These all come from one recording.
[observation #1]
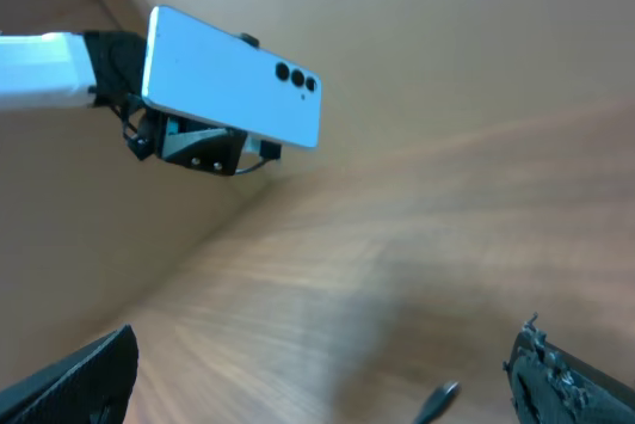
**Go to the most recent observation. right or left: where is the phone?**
left

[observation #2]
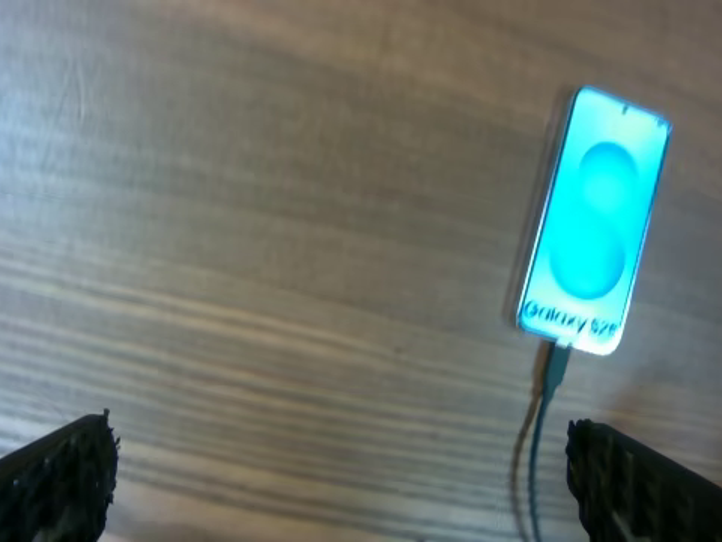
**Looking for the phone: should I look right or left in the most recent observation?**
right

